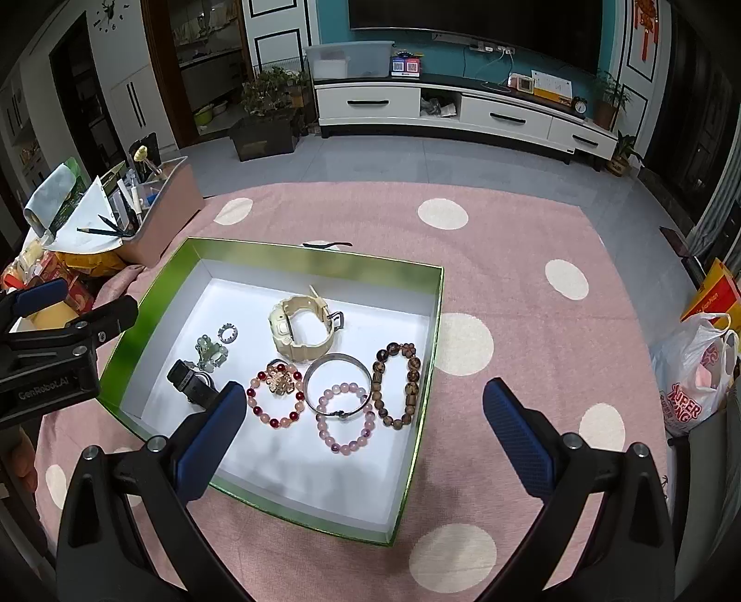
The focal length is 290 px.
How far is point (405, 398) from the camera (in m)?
0.234
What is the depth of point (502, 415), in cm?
8.8
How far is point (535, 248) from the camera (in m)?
0.338
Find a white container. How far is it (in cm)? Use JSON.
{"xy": [369, 59], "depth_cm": 115.0}
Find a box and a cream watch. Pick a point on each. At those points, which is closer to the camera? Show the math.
Box: at (284, 473), depth ≈ 19.8 cm
Cream watch: at (281, 314), depth ≈ 24.2 cm
Compare the depths: 19.8 < 24.2
Closer: box
